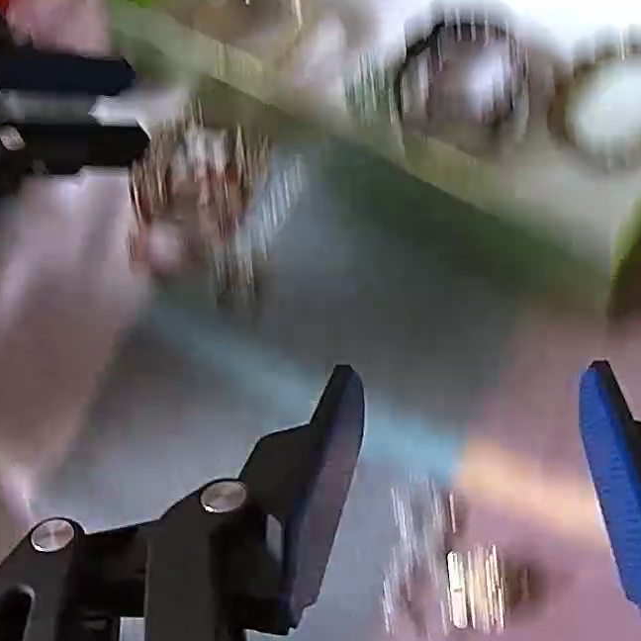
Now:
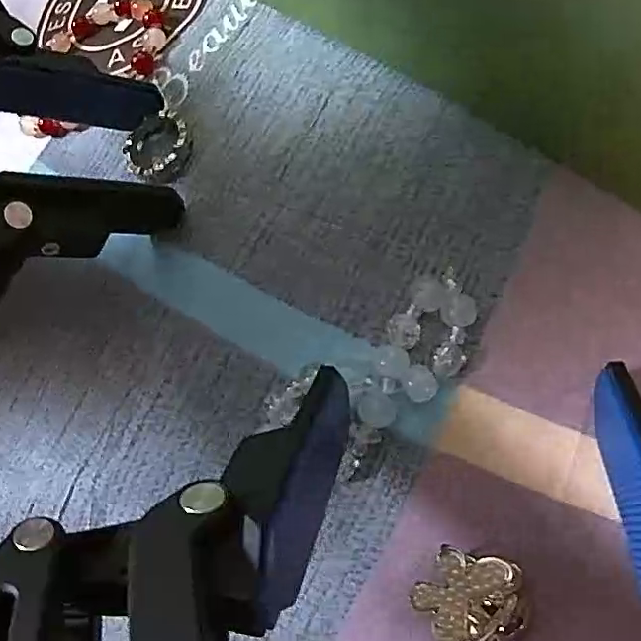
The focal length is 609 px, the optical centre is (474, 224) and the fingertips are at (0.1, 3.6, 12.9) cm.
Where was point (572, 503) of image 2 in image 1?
[558, 533]
